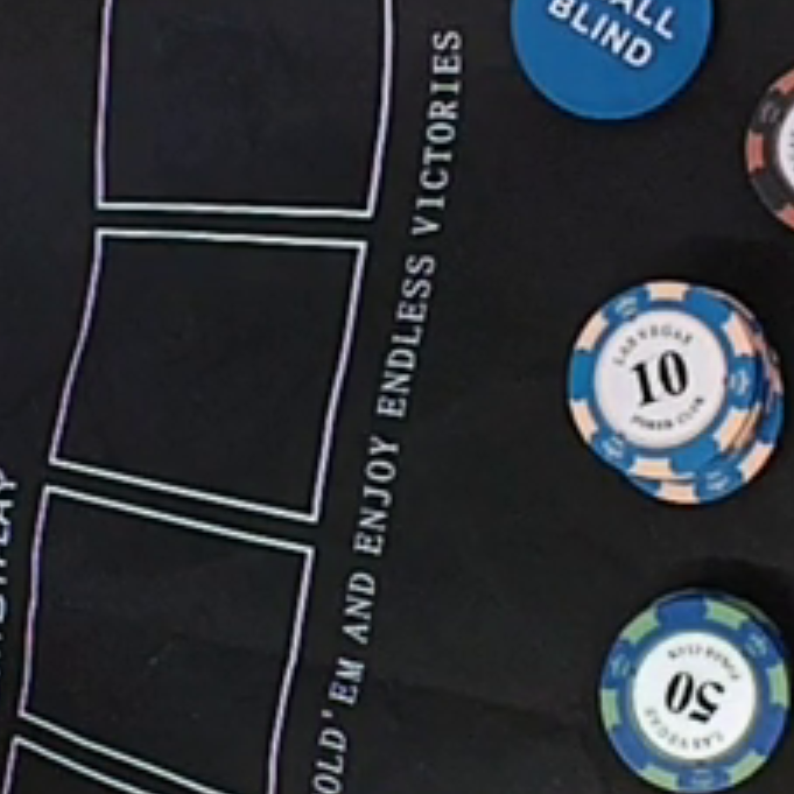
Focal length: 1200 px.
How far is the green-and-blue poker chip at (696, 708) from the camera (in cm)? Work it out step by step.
Real span ≈ 4.1 cm
Edge pixels: (696, 592), (696, 792)
Span in the image = 792 - 592 = 200 px
Distance from the camera = focal length * real span / span in the image = 1200 * 4.1 / 200 = 24.6 cm
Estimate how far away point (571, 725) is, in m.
0.254
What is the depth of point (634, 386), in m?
0.239
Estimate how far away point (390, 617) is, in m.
0.279
